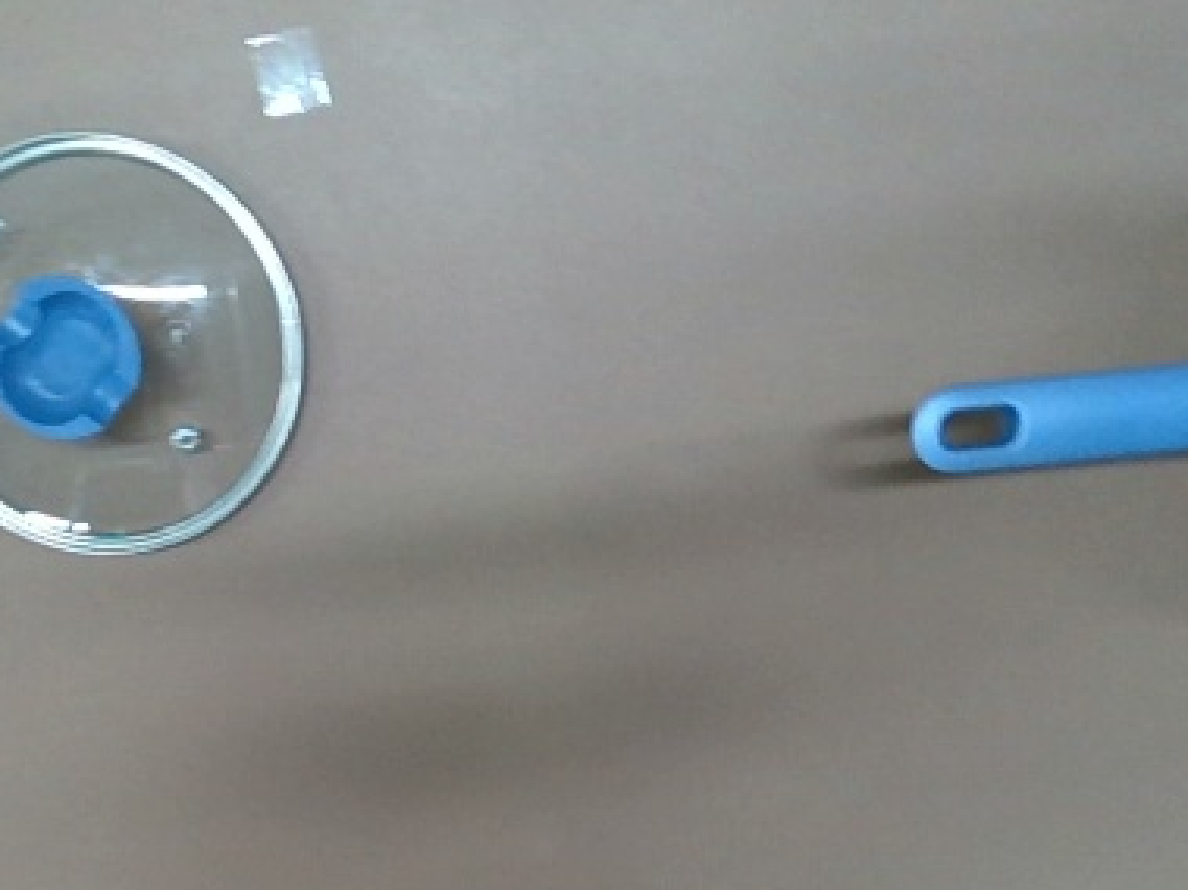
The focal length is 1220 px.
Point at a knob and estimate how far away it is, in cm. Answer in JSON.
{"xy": [61, 361], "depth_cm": 46.1}
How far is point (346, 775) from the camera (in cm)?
55.5
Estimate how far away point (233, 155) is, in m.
0.488
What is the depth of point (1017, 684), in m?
0.537
